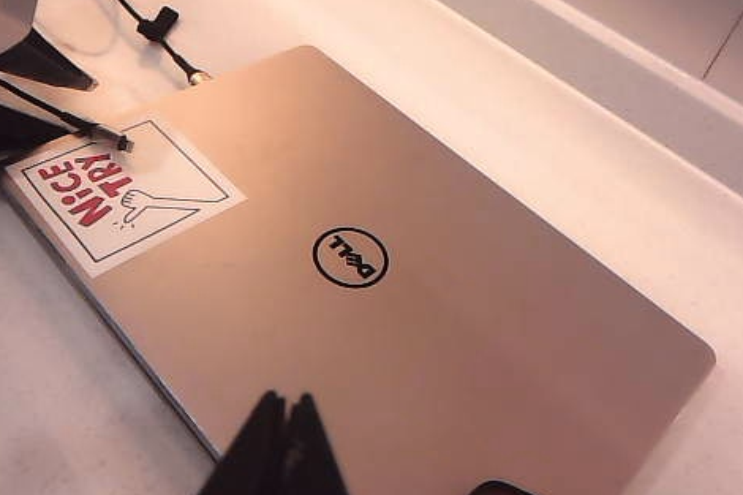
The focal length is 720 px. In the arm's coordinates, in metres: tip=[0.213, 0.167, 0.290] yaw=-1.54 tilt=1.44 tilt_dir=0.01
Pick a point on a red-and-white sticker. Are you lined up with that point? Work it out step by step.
Red-and-white sticker: at (113, 203)
Where the gripper would land, going straight down: below the image
Gap right in the image ~ -0.084 m
Gap up in the image ~ 0.219 m
Image right, in the arm's axes = (cos(yaw), sin(yaw)) = (cos(-1.54), sin(-1.54)) = (0.031, -1.000)
Image up, in the arm's axes = (-sin(yaw), cos(yaw)) = (1.000, 0.031)
Move = gap right * image right + gap up * image up = -0.084 * (0.031, -1.000) + 0.219 * (1.000, 0.031) = (0.216, 0.091) m
Goal = tip + move = (0.213, 0.167) + (0.216, 0.091) = (0.429, 0.258) m
Distance to move = sqrt(0.216**2 + 0.091**2) = 0.234 m
Lined up (within 0.02 m)? 0.234 >= 0.02, so no
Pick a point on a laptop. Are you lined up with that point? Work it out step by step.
Laptop: at (288, 241)
Where the gripper would land, going straight down: below the image
Gap right in the image ~ 0.008 m
Gap up in the image ~ 0.210 m
Image right, in the arm's axes = (cos(yaw), sin(yaw)) = (cos(-1.54), sin(-1.54)) = (0.031, -1.000)
Image up, in the arm's axes = (-sin(yaw), cos(yaw)) = (1.000, 0.031)
Move = gap right * image right + gap up * image up = 0.008 * (0.031, -1.000) + 0.210 * (1.000, 0.031) = (0.210, -0.001) m
Goal = tip + move = (0.213, 0.167) + (0.210, -0.001) = (0.423, 0.166) m
Distance to move = sqrt(0.210**2 + (-0.001)**2) = 0.210 m
Lined up (within 0.02 m)? 0.210 >= 0.02, so no
